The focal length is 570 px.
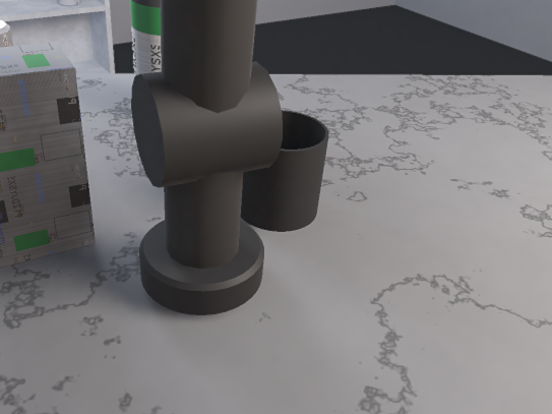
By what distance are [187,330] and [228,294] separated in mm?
44

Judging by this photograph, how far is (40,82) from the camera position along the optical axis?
433mm

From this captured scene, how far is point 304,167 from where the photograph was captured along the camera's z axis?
54.5cm

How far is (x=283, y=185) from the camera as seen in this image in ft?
1.81

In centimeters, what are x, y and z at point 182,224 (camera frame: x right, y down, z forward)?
(-7.4, 1.4, 45.0)

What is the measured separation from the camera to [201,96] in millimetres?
384

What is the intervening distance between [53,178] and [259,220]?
0.666ft

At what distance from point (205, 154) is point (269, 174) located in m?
0.15

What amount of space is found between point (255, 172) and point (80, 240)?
17.7 centimetres

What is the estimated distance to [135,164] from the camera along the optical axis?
0.67 meters

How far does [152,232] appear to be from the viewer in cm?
50.6

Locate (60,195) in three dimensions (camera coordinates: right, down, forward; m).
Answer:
(-0.189, -0.010, 0.493)

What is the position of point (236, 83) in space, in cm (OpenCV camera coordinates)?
(-2.7, -8.4, 38.8)

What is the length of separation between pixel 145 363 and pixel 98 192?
245 mm

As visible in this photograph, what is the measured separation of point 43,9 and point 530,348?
1883 millimetres

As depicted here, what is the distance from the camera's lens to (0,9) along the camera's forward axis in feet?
6.05

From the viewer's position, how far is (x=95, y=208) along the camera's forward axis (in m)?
0.59

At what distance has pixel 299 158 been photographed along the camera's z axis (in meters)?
0.54
